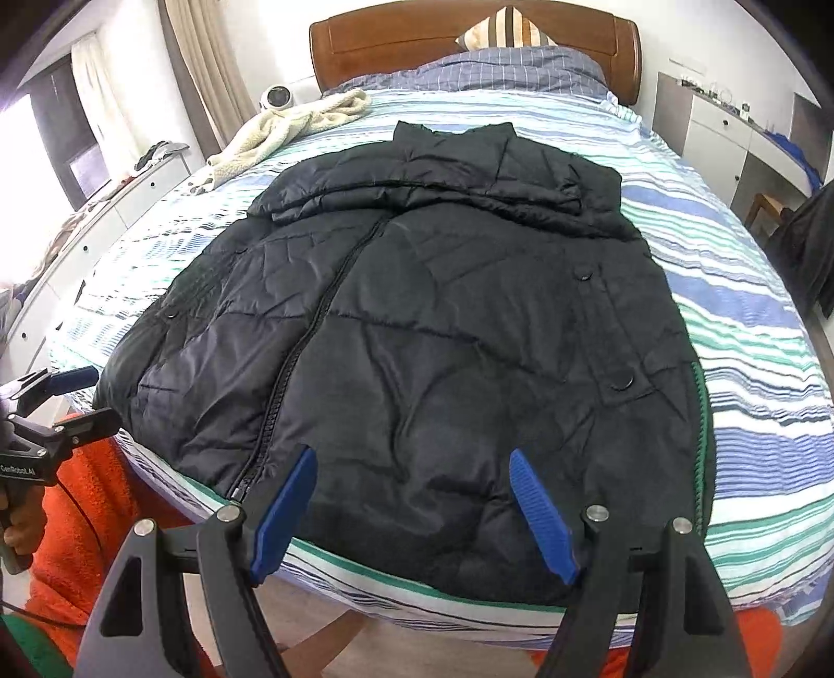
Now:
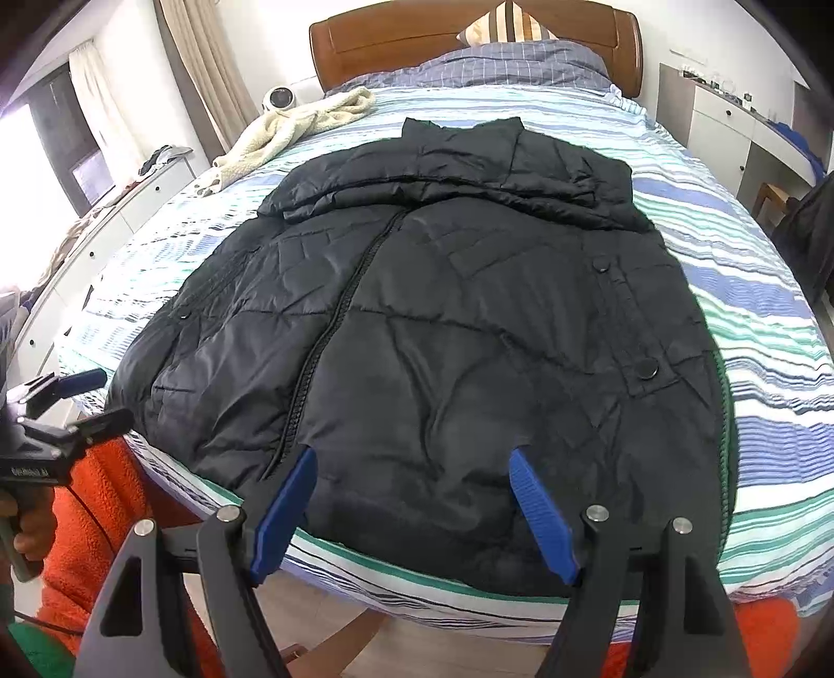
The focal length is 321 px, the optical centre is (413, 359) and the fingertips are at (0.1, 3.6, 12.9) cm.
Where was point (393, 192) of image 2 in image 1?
[378, 197]
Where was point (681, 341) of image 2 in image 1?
[658, 352]
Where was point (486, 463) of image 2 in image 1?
[451, 469]
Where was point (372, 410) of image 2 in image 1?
[344, 414]
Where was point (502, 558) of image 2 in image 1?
[464, 562]
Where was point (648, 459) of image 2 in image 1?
[618, 469]
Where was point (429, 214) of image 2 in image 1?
[412, 219]
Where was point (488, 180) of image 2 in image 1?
[473, 186]
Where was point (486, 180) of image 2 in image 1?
[470, 186]
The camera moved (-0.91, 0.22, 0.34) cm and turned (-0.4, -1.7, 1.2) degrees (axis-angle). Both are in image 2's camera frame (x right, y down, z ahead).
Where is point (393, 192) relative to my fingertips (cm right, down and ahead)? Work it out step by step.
In image 1: (378, 197)
Lens distortion: too large to triangulate
Depth by eye ≈ 28.2 cm
Right of the camera ≈ -1.9 cm
Down from the camera ≈ -16.2 cm
Offset = (right, down, depth) − fingertips = (-1.9, -16.2, 28.2) − (0.1, 3.6, 12.9) = (-2.0, -19.8, 15.3) cm
Between the fingers? no
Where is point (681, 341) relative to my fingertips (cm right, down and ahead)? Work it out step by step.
In image 1: (658, 352)
Lens distortion: too large to triangulate
Depth by eye ≈ 13.7 cm
Right of the camera ≈ 15.5 cm
Down from the camera ≈ -1.0 cm
Offset = (right, down, depth) − fingertips = (15.5, -1.0, 13.7) − (0.1, 3.6, 12.9) = (15.4, -4.6, 0.8) cm
Between the fingers? no
